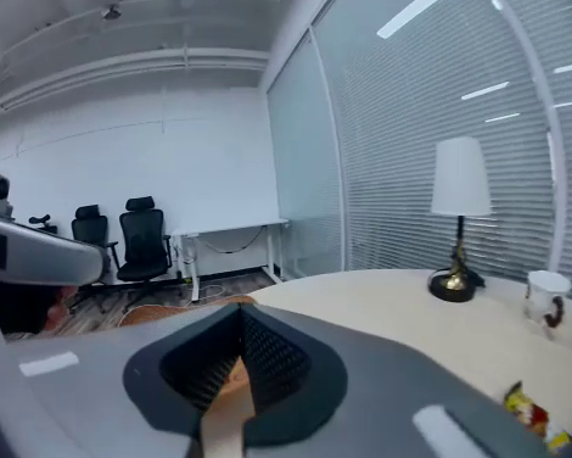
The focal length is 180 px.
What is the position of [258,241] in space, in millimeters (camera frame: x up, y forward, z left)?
(-154, 2162, 321)

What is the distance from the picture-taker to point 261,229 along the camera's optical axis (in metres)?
2.136

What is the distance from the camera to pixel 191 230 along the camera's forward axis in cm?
167.5

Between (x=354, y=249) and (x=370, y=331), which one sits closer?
(x=370, y=331)

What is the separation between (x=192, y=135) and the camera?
1.841 m

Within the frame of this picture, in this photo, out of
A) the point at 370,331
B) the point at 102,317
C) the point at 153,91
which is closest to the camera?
the point at 370,331

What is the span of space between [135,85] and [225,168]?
1762mm

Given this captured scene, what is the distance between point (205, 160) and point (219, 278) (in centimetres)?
146.3

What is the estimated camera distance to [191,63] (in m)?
1.406

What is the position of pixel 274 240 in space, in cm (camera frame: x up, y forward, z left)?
(-14.1, 223.0, 13.8)

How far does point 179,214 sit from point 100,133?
5.131 feet

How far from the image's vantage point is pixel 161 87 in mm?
1622

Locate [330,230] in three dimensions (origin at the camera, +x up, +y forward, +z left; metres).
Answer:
(-0.015, 1.394, -0.334)

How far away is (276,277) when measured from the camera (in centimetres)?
215.3

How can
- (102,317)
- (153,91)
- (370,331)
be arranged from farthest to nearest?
(153,91) → (102,317) → (370,331)

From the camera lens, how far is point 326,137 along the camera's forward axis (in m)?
1.234

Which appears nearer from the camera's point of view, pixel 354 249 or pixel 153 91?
pixel 354 249

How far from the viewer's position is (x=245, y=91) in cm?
201.7

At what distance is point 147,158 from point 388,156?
2338mm

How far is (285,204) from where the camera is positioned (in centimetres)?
201.7

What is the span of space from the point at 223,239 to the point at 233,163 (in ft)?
2.955

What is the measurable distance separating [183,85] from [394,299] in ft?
9.442

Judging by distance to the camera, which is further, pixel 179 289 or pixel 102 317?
pixel 179 289
